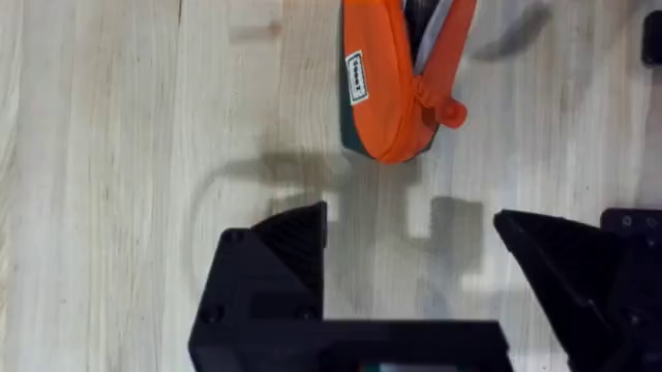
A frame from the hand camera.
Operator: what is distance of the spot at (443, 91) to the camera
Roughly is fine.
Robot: 10 in
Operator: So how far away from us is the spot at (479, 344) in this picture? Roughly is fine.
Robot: 4 in
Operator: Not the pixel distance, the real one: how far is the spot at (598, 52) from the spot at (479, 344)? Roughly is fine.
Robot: 14 in
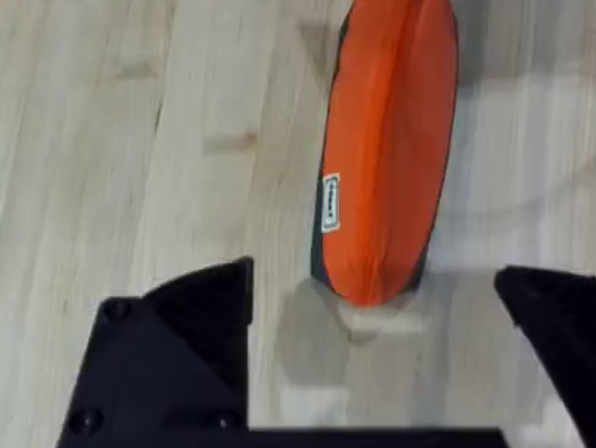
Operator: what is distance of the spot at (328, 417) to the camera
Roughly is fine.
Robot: 15 in
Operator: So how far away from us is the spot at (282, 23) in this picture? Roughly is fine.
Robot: 18 in
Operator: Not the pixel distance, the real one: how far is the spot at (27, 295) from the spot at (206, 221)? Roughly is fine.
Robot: 7 in
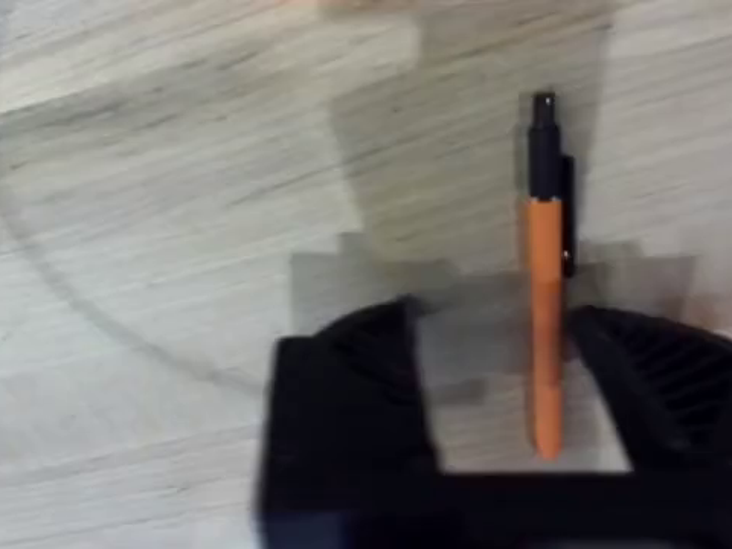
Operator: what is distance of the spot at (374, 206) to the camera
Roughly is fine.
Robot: 8 in
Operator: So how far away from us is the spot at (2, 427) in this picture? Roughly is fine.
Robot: 9 in
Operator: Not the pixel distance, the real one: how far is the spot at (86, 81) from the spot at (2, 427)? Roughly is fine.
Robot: 6 in
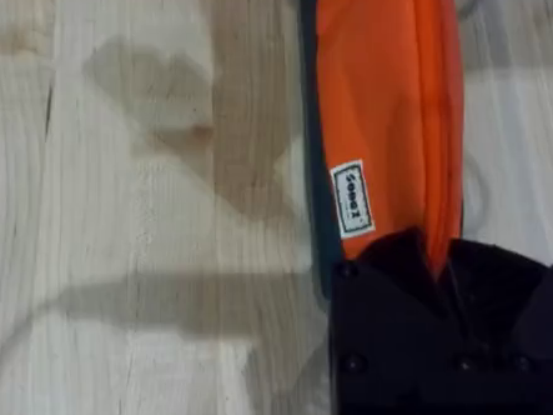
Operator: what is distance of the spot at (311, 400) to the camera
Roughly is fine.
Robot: 10 in
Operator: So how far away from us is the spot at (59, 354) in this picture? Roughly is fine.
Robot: 9 in
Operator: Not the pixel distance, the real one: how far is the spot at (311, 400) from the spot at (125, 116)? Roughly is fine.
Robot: 8 in
